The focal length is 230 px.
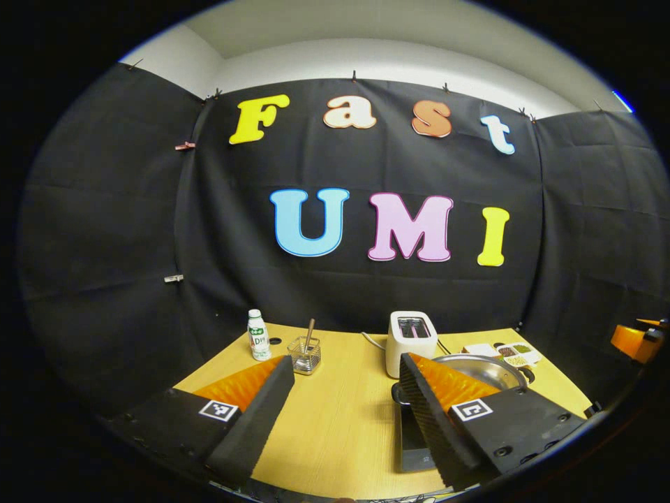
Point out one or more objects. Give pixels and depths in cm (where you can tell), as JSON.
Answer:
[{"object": "wooden table", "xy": [333, 412], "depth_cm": 41.3}, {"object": "stick", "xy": [310, 331], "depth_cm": 65.8}, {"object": "pot", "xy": [490, 369], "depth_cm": 36.5}, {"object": "cooktop", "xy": [413, 440]}, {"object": "white toaster", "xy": [413, 338], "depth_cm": 51.4}, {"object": "small bottle", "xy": [258, 335], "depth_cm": 61.4}]

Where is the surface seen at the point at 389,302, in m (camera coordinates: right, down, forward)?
(0.233, 0.247, 0.932)

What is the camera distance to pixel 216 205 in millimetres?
912

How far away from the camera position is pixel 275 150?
89.3cm

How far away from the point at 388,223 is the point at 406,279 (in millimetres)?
279

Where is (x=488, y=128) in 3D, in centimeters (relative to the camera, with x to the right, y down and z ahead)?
(77.0, -73.1, 78.3)

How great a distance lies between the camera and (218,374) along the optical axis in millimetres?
508

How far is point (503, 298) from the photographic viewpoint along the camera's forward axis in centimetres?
87.1

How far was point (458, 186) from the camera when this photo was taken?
2.775 ft

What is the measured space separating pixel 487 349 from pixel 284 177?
1065 mm

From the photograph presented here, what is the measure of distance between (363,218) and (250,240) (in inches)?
19.52

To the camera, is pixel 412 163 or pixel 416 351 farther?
pixel 412 163

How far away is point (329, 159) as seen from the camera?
2.926 feet

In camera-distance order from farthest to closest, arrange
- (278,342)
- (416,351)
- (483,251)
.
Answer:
(483,251), (278,342), (416,351)

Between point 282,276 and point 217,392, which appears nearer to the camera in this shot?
point 217,392

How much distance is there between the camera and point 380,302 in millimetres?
938

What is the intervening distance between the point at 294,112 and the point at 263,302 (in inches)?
39.95

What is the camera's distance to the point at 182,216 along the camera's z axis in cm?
90.6
